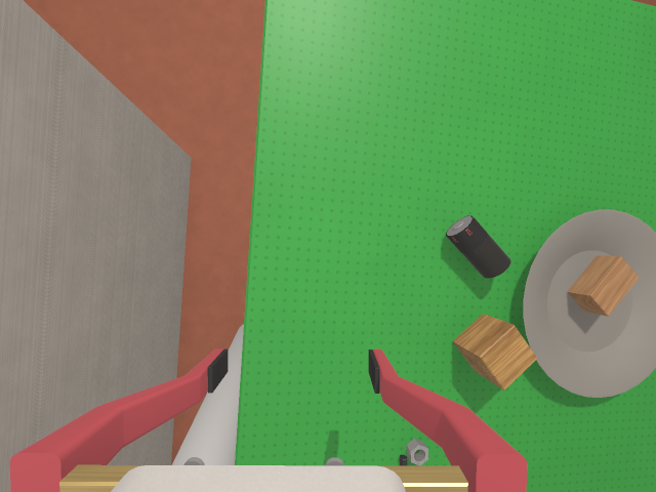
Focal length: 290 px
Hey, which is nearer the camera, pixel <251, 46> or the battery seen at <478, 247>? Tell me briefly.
That would be the battery seen at <478, 247>.

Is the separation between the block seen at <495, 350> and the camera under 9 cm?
No.

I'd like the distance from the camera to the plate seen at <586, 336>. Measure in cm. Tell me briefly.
Roughly 27.3 cm from the viewpoint.

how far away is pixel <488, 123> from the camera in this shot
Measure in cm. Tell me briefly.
Maybe 25.7 cm.

